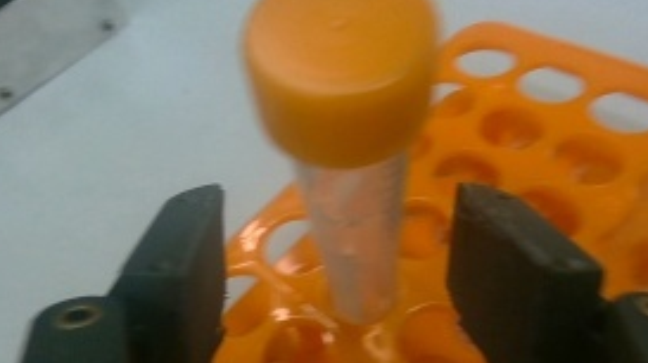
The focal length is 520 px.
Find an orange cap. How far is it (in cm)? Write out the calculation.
Location: (340, 29)
Edge pixels: (248, 64), (433, 64)
Size in pixels = 433 - 248 = 185 px
True size ≈ 1.8 cm
Distance from the camera = focal length * true size / size in pixels = 520 * 1.8 / 185 = 5.1 cm
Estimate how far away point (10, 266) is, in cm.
21.7
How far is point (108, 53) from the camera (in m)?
0.30
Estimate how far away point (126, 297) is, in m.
0.07
